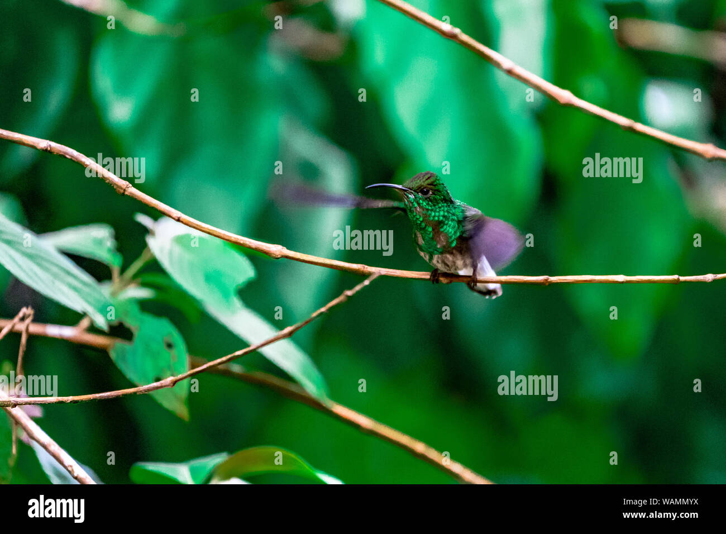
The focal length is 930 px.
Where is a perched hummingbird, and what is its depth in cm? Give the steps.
Pixel: (443, 228)
Endpoints: (297, 189), (512, 258)
Span in the image = sqrt((512 - 297)**2 + (258 - 189)**2) = 226 px
True span ~ 7.0 cm
Depth = focal length * true span / span in the image = 930 * 7.0 / 226 = 28.8 cm
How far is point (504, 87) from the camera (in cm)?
34.2
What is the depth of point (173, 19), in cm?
37.9
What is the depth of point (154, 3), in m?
0.38
